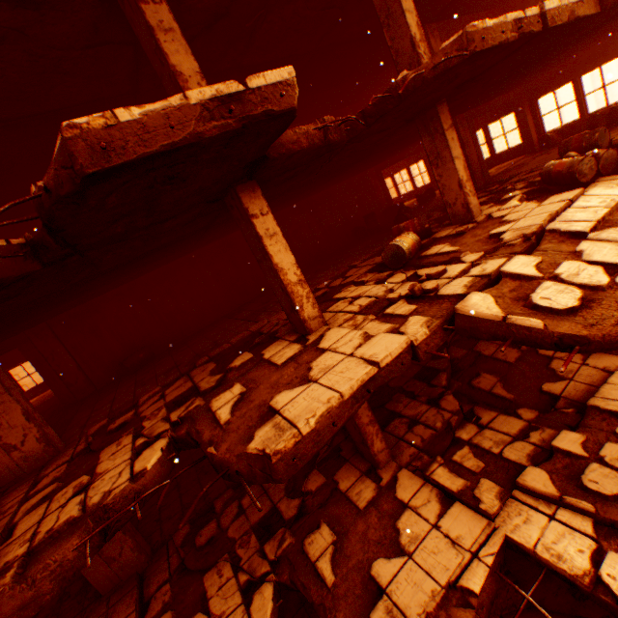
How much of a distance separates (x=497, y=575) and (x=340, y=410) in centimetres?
340

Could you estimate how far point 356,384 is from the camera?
329 cm

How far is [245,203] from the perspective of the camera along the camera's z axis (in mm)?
4707

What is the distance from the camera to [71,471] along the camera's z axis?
4969mm

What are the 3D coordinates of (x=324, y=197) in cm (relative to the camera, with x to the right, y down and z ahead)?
(74, -518, 1434)

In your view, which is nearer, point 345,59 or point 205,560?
point 205,560

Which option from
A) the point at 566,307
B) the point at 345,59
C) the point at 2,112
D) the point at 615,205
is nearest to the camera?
the point at 566,307

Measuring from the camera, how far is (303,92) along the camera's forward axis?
1064 cm

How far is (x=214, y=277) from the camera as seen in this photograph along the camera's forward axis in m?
12.0

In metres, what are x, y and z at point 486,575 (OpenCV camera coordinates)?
(2.26, 3.41, 3.94)

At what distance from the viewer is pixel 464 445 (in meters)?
5.71

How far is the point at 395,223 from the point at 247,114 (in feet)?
32.8

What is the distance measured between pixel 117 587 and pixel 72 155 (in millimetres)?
8227

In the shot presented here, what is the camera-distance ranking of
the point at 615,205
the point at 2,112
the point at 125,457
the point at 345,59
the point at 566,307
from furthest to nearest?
the point at 345,59 → the point at 2,112 → the point at 615,205 → the point at 125,457 → the point at 566,307

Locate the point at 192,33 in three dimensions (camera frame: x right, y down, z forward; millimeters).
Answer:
(-2148, -5088, 5703)

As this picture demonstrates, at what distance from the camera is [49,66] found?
193 inches

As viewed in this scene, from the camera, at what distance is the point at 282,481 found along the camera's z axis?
2.91 metres

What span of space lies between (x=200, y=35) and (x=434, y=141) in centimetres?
524

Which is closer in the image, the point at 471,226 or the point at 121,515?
the point at 121,515

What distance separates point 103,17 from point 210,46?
2212 mm

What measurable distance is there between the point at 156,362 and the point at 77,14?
814 cm

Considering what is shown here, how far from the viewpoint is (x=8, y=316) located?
566 cm

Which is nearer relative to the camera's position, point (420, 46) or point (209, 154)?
point (209, 154)
